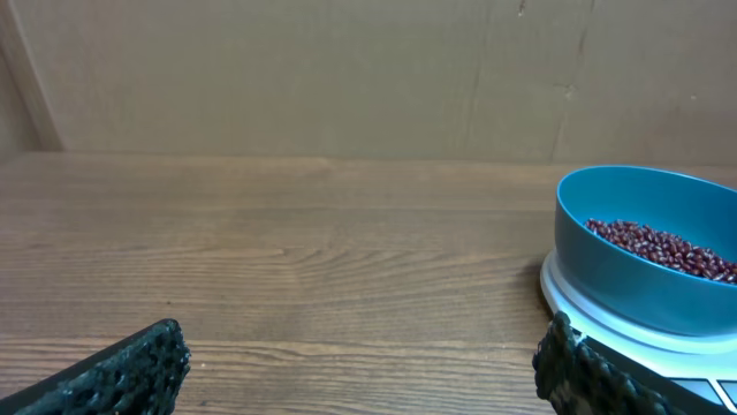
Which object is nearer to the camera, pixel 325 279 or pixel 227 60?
pixel 325 279

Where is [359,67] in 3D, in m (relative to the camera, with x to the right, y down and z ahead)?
(-0.015, -0.208, 0.551)

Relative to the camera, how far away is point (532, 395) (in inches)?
10.21

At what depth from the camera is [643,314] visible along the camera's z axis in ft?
0.83

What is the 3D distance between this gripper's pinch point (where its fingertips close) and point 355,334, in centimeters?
21.7

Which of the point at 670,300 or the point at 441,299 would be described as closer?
the point at 670,300

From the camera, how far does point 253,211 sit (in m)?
0.46

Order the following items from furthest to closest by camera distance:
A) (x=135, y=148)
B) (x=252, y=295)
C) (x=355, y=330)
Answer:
(x=135, y=148)
(x=252, y=295)
(x=355, y=330)

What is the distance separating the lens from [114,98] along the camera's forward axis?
571 millimetres

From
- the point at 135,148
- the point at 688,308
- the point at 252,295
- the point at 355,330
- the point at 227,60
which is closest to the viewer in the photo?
the point at 688,308

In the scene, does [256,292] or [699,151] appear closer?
[256,292]

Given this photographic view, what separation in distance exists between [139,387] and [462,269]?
1.084ft

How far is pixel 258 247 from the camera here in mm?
398

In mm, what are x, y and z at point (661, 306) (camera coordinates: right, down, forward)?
(189, 63, 239)

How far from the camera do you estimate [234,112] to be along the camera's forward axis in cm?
58.2

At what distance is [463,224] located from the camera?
448mm

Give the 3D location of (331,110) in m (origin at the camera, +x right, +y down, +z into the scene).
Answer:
(-0.061, -0.153, 0.582)

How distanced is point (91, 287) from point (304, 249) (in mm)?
196

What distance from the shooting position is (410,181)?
0.54 metres

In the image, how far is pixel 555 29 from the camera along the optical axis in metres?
0.53

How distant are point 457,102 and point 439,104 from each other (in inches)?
1.12

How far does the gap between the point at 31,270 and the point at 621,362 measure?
470mm

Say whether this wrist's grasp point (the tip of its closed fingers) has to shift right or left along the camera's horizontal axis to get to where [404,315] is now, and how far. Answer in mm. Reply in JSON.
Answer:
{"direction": "right", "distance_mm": 31}

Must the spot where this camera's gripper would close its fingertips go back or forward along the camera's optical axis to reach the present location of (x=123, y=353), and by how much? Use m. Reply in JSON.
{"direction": "back", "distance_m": 0.022}

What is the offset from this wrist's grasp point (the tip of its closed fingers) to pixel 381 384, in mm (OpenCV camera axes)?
(9, 91, 169)

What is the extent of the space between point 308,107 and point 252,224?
0.23 meters

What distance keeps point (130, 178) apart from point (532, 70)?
60.5cm
